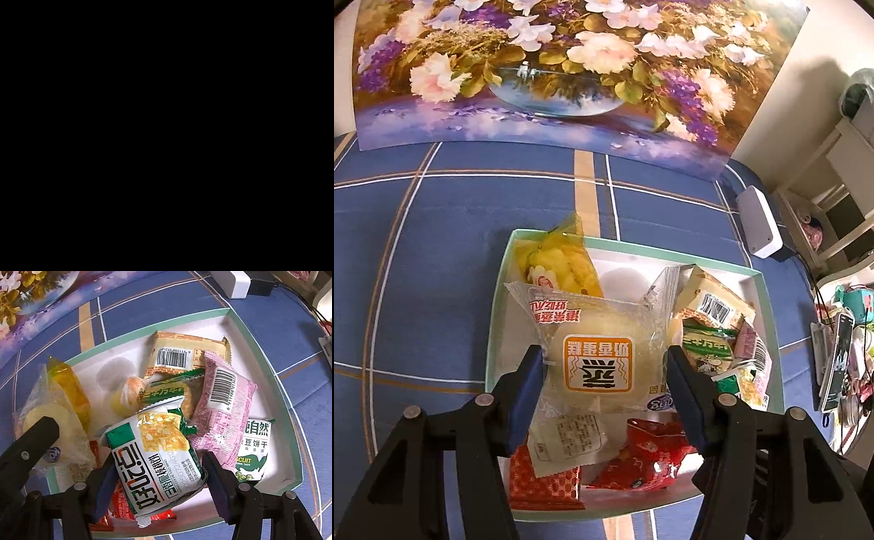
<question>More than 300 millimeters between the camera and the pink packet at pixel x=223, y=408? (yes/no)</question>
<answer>No</answer>
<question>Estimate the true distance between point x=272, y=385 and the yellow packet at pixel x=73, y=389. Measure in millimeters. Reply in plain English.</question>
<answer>The estimated distance from the yellow packet at pixel x=73, y=389 to point x=272, y=385 is 228 millimeters.</answer>
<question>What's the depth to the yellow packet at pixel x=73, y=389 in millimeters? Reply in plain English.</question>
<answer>The distance from the camera to the yellow packet at pixel x=73, y=389 is 173 millimeters.</answer>
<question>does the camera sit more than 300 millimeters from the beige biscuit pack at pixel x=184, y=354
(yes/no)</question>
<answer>No</answer>
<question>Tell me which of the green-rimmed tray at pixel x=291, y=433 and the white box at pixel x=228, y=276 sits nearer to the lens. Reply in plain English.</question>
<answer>Depth-wise, of the green-rimmed tray at pixel x=291, y=433 and the white box at pixel x=228, y=276, the nearer is the green-rimmed tray.</answer>
